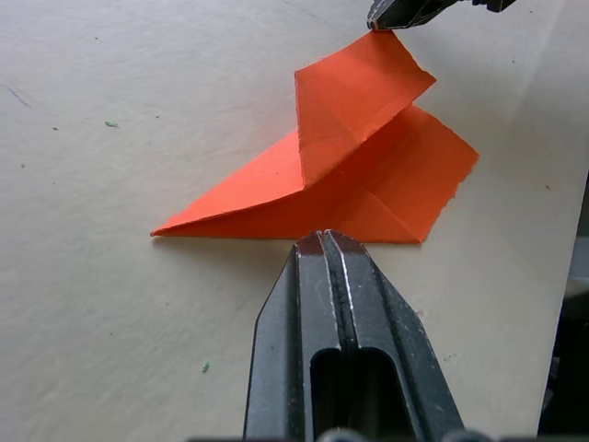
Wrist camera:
Compare the depth of the spot at (148, 299) and the spot at (174, 89); which is closer to the camera? spot at (148, 299)
camera to the spot at (408, 367) distance pls
Give it in mm. Number only. 58
Determine whether the spot at (558, 16) is positioned at a distance of less than 590 millimeters from the camera. Answer yes or no. yes
What distance is the spot at (137, 419) from the camera at? Give it in mm. Number only. 96
How far off is the spot at (545, 296) from whoever took this picture? Give it in mm. Number only. 160
Please compute the straight-line distance between the spot at (137, 419) and the spot at (174, 89). Give it in mm. Number only. 129
